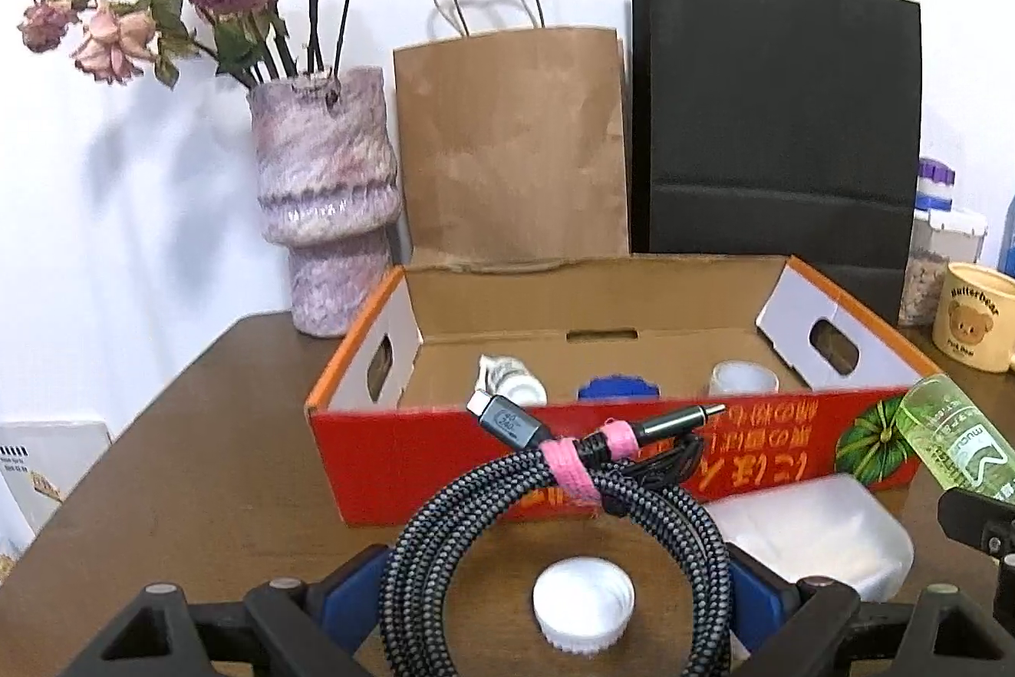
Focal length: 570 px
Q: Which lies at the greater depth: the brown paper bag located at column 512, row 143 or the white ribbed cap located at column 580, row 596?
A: the brown paper bag
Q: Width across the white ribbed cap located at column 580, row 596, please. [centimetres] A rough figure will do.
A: 4 centimeters
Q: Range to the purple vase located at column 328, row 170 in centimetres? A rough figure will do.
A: 42 centimeters
